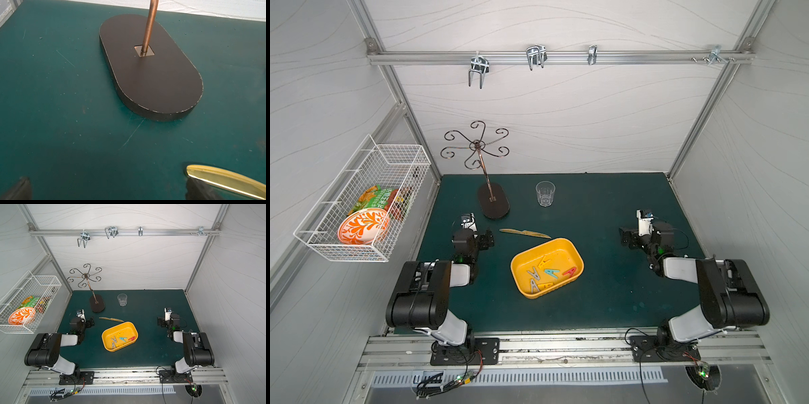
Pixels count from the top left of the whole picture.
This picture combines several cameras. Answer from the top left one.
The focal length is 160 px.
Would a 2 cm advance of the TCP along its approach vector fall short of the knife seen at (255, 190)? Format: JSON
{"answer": true}
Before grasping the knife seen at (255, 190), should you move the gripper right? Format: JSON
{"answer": true}
